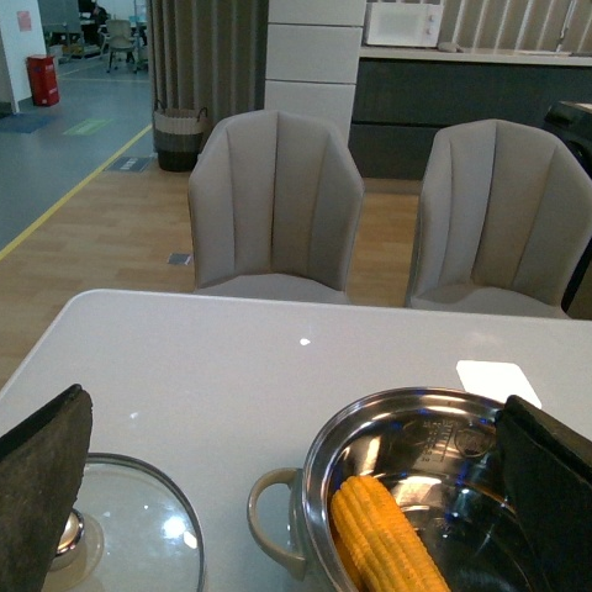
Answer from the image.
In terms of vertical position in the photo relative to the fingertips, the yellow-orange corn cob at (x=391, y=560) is further down.
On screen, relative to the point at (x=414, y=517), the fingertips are higher.
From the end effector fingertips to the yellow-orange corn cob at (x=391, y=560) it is 11 inches.
